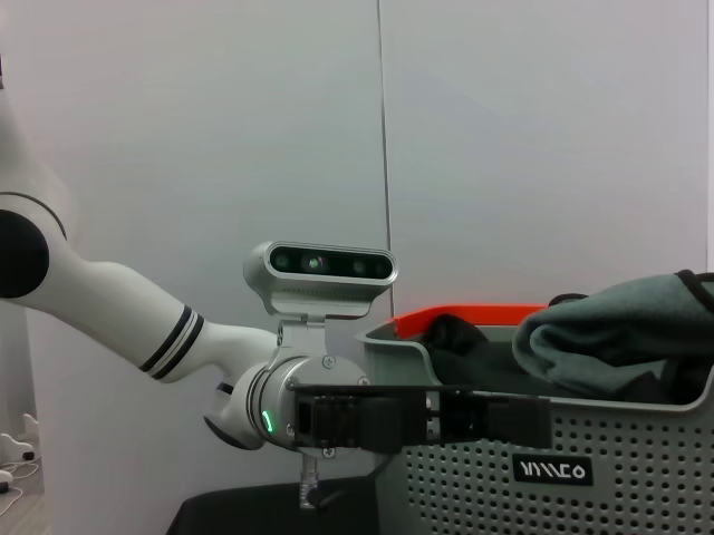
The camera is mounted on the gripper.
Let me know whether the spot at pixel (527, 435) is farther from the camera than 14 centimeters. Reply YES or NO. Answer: YES
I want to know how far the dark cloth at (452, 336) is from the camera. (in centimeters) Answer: 76.4 centimeters
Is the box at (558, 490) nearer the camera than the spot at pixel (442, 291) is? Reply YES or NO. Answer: YES
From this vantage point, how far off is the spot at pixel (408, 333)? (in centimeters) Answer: 73.8 centimeters
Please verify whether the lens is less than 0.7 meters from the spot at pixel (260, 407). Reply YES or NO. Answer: YES
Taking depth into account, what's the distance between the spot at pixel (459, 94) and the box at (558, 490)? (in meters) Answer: 0.459 meters
